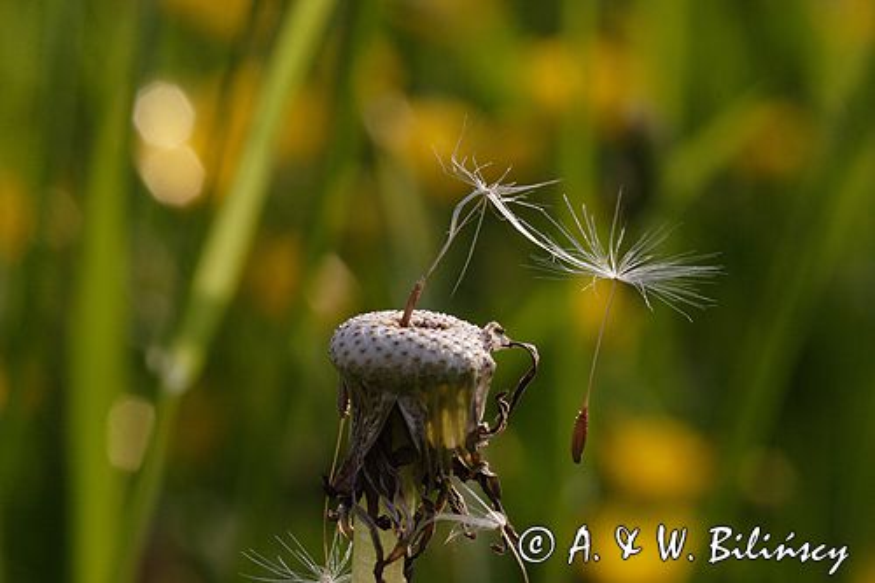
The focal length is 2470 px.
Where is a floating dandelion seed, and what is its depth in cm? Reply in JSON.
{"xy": [623, 270], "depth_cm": 14.8}
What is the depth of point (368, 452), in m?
0.125
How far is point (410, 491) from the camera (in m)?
0.126
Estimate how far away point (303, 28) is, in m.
0.198
